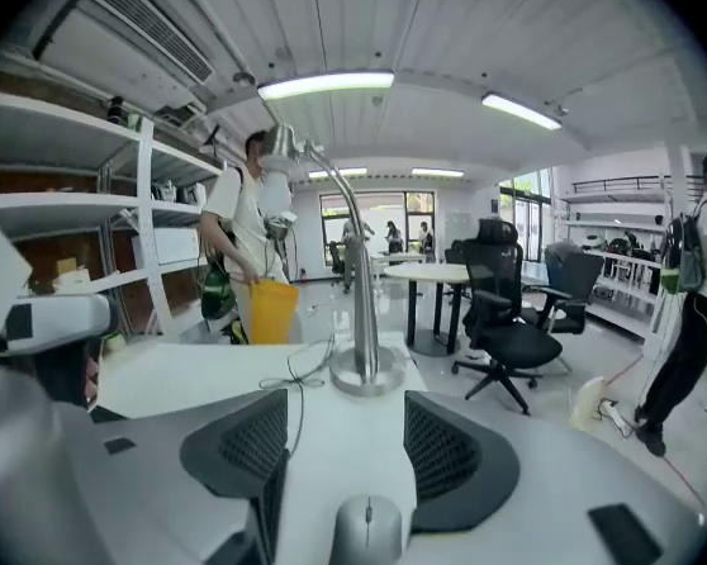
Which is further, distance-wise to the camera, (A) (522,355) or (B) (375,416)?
(A) (522,355)

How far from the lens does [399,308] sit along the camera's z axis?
10.027ft

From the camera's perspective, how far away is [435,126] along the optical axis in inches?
100.95

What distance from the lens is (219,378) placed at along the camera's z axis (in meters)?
0.353

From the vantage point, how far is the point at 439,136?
2.865 meters

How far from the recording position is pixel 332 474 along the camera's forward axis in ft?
0.558

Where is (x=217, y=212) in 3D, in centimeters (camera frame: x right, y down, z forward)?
(-67.2, -36.1, 81.2)

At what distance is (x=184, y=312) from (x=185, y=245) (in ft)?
2.014

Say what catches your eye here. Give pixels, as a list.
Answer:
- mouse (366, 546)

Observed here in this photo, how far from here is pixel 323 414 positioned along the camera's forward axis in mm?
267

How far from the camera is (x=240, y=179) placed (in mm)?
876

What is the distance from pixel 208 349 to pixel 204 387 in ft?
0.618

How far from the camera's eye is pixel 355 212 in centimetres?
27.9

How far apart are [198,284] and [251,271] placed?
5.807ft

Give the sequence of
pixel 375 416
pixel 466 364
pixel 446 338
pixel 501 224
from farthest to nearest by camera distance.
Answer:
pixel 446 338
pixel 466 364
pixel 501 224
pixel 375 416

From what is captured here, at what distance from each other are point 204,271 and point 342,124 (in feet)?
9.711

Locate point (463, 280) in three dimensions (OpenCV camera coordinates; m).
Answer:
(0.776, -0.021, 1.263)
